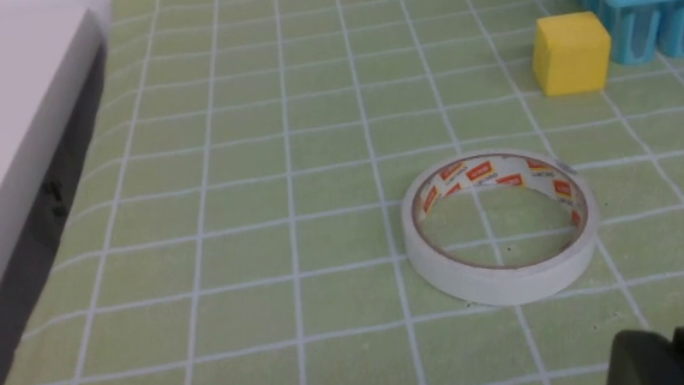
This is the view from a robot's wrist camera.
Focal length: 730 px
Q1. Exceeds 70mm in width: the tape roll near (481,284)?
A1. yes

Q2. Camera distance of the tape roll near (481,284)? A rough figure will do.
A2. Maybe 330mm.

